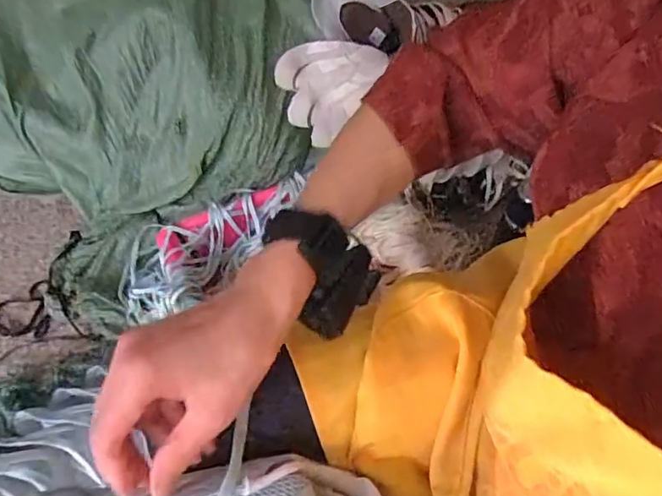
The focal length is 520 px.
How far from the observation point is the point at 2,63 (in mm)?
841

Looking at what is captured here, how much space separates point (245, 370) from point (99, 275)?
0.677 m

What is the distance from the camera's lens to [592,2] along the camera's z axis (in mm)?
269

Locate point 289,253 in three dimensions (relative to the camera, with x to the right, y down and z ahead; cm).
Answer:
(-2.6, 0.3, 32.8)

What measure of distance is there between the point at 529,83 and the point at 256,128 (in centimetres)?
60.5

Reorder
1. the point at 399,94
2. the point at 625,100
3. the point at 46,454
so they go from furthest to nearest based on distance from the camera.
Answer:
1. the point at 46,454
2. the point at 399,94
3. the point at 625,100

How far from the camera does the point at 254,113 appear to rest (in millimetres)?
842

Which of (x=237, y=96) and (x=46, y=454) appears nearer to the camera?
(x=46, y=454)

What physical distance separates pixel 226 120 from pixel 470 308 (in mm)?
583

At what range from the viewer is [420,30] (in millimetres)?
893

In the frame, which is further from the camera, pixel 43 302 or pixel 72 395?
pixel 43 302

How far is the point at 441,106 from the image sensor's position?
1.172ft

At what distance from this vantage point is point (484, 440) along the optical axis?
359 millimetres

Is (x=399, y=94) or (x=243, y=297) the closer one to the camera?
(x=243, y=297)

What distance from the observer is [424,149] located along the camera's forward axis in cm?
37.4

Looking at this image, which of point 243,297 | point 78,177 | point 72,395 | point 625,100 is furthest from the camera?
point 78,177

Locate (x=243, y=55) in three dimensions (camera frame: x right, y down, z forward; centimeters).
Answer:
(-14.1, -31.3, 83.0)

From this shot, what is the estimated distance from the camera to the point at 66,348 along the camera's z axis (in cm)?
85.1

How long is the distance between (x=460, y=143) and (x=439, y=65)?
63mm

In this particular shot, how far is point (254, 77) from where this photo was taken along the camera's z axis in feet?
2.739

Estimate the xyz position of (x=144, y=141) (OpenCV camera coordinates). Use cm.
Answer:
(-32.1, -18.5, 89.0)

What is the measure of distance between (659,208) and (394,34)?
2.416 ft

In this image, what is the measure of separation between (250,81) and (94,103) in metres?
0.280
